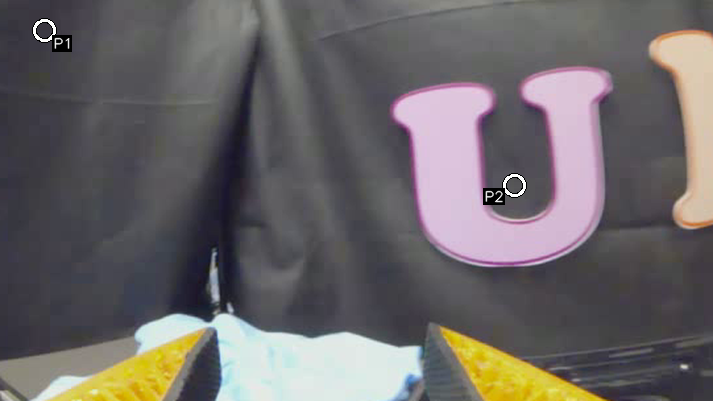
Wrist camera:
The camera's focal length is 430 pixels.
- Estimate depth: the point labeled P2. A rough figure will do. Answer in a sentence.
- It's 0.56 metres away.
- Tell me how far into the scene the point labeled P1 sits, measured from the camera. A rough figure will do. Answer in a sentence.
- Its depth is about 0.38 metres.
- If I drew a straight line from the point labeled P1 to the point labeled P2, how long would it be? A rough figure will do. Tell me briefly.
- roughly 0.65 metres
